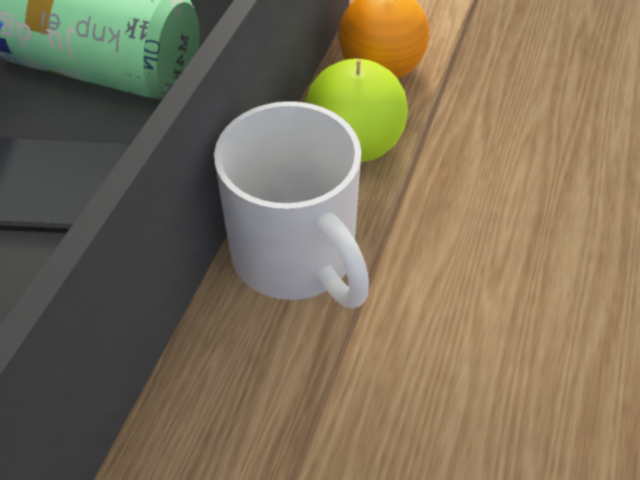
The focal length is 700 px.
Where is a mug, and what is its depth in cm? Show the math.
Location: (293, 171)
Edges: (284, 102), (296, 298)
Size in the image = √((296 - 284)² + (298 - 102)²) = 196 px
Real size ≈ 10.9 cm
Depth = focal length · real size / size in the image = 700 · 10.9 / 196 = 38.9 cm
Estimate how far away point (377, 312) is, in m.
1.373
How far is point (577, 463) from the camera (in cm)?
119.6
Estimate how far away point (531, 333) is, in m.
1.346
